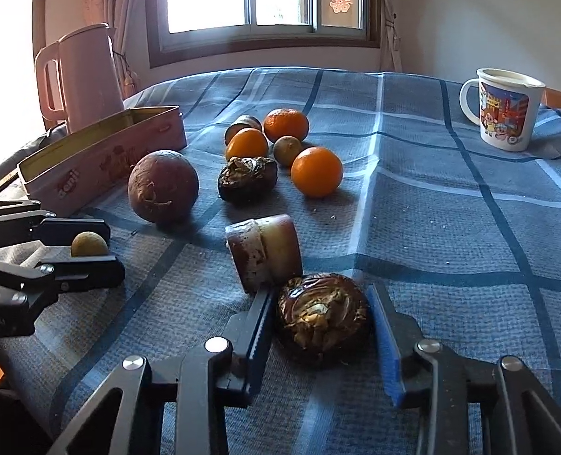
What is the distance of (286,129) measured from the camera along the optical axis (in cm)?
27.1

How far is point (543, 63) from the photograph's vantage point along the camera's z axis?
1.140 metres

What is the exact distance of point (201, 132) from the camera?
0.336 metres

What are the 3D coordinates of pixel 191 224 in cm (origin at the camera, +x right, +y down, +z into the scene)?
(-5.9, -0.2, 18.5)

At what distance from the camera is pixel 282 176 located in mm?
231

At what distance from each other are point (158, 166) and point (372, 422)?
17.1cm

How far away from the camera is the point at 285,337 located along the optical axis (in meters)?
0.101

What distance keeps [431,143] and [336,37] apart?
5.992ft

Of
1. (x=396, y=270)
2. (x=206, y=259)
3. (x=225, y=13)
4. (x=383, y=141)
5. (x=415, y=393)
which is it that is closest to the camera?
(x=415, y=393)

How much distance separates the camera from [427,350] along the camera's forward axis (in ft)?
0.226

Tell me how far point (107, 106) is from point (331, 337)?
1.949ft

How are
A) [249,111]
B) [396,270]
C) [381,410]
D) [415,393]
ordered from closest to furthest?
[415,393] → [381,410] → [396,270] → [249,111]

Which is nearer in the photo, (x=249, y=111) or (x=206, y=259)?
(x=206, y=259)

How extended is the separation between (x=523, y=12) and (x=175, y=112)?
2.475m

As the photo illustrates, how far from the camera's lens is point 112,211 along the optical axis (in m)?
0.204

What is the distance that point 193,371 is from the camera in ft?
0.225

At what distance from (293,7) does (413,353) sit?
78.40 inches

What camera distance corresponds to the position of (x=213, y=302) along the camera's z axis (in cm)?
13.0

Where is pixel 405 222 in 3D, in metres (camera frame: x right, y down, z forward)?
(0.078, -0.003, 0.167)

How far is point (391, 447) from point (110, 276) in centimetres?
15.3

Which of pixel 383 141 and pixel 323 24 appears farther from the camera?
pixel 323 24

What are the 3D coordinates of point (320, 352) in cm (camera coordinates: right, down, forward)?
(1.3, 4.3, 9.1)

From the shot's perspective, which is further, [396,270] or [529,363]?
[396,270]
